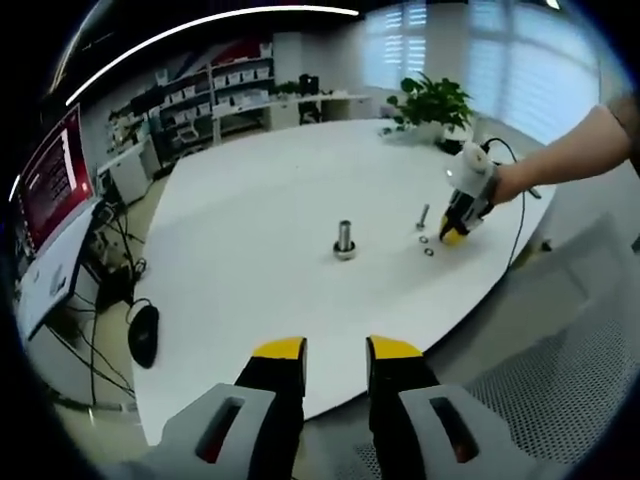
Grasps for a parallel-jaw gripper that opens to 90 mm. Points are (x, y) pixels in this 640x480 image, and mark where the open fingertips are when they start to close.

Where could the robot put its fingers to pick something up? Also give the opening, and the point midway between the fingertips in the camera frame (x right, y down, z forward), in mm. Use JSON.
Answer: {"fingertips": [[329, 234], [359, 243]], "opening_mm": 53, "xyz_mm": [18, -8, 341]}

